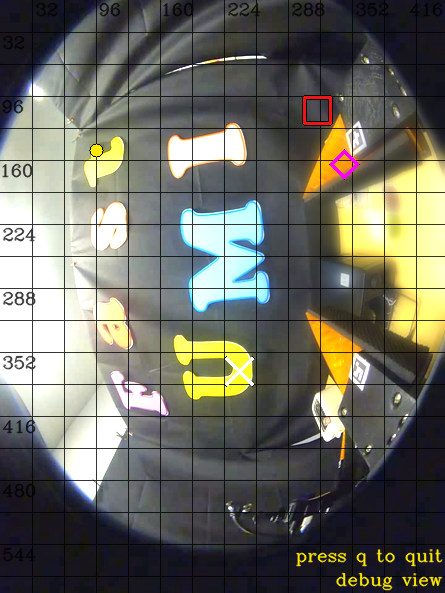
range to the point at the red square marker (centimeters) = 41.5
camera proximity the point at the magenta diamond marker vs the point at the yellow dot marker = point at the magenta diamond marker
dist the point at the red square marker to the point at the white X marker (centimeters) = 109.4
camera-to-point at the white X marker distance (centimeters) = 72.5
